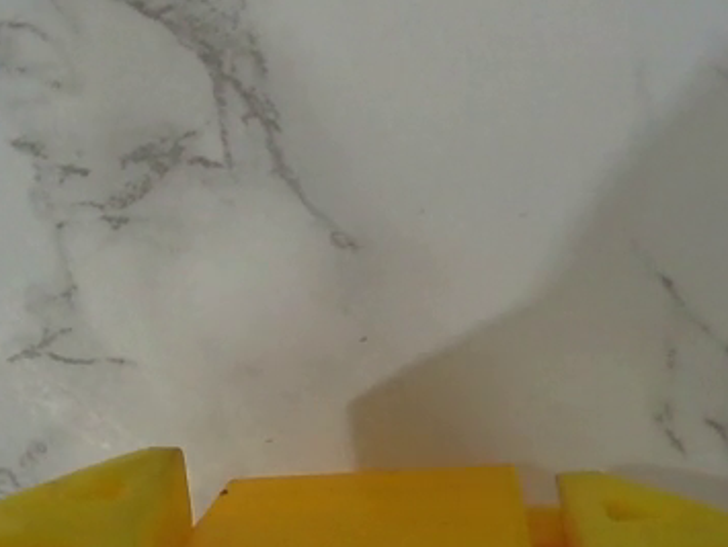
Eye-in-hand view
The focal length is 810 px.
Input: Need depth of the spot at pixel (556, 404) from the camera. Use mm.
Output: 111 mm.
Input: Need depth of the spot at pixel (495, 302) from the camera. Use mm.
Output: 111 mm.
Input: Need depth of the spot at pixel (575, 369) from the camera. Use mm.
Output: 110 mm.
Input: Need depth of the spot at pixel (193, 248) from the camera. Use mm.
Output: 115 mm.
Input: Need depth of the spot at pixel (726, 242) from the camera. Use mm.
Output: 106 mm.
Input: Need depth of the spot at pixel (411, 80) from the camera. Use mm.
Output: 109 mm.
